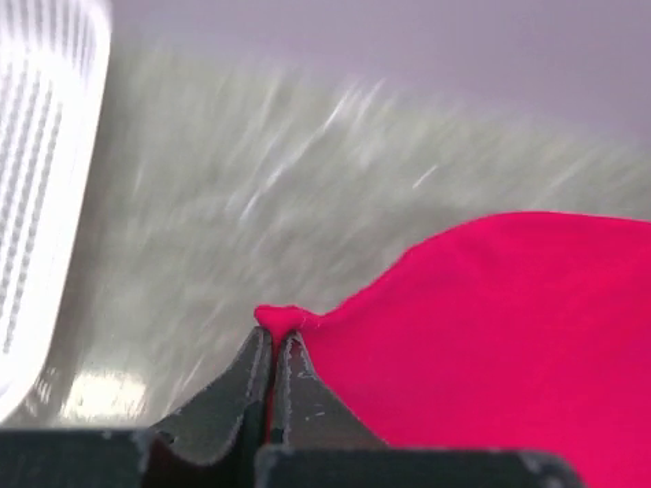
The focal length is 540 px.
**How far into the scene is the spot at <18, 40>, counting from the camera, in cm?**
41.2

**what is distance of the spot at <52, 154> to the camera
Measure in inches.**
15.9

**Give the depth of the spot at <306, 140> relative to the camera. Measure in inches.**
19.5

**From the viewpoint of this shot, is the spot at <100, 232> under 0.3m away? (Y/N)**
N.

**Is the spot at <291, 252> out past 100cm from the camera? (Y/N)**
N.

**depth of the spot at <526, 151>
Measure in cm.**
58.3

